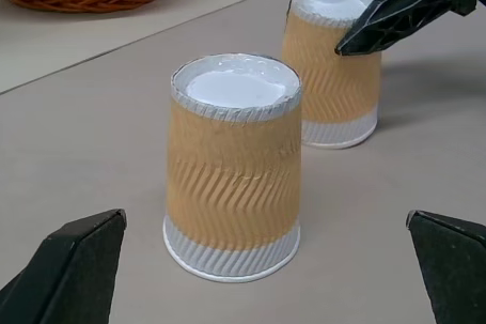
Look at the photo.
how far away is the cup seen at (234,165) from the camera in this shot
Measure in mm.
=> 173 mm
What's the actual width across the cup seen at (234,165) (mm)?
=> 60 mm
how long the cup seen at (234,165) in real life
Measure in mm.
=> 104 mm
